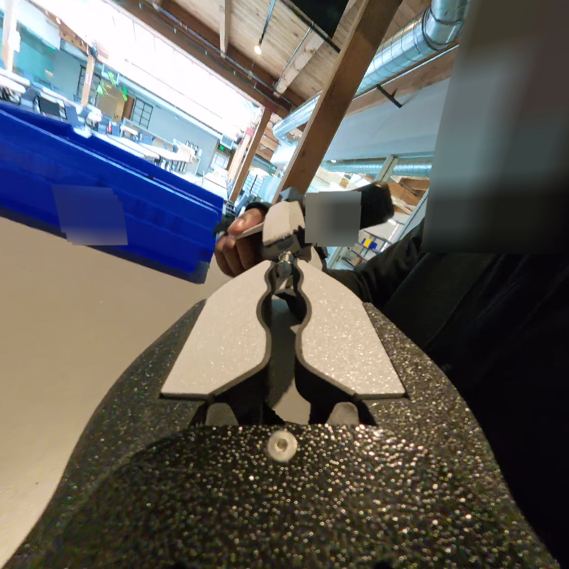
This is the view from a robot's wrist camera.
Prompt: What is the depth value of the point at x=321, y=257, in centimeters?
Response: ~26.4 centimeters

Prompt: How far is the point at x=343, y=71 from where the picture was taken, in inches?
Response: ~60.0 inches

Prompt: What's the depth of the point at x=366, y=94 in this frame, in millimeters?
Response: ~3884 millimeters

